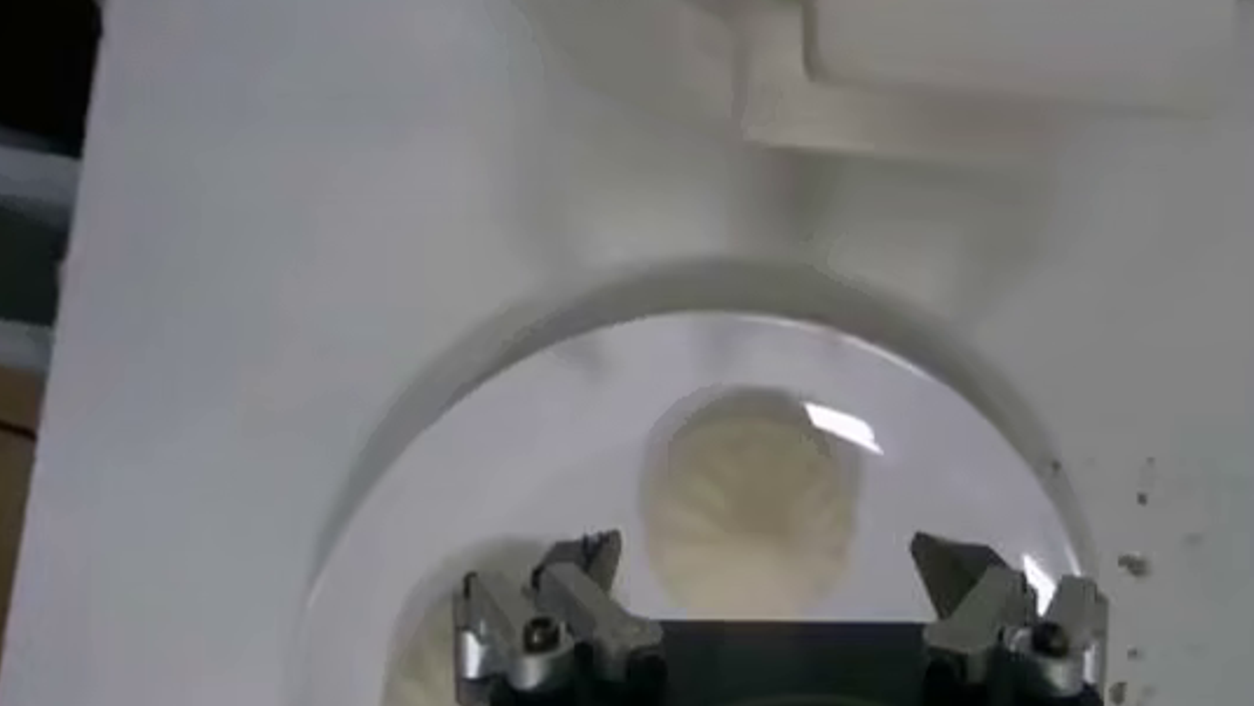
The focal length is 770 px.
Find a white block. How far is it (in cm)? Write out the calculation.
Position in the image: (1016, 15)
Endpoints: (805, 23), (1236, 23)
Size in the image = 1236 - 805 = 431 px
Physical size ≈ 7.6 cm
Distance from the camera = focal length · physical size / size in the image = 770 · 7.6 / 431 = 13.6 cm
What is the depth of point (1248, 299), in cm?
34.7
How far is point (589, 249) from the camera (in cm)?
31.2
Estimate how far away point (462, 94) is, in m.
0.31
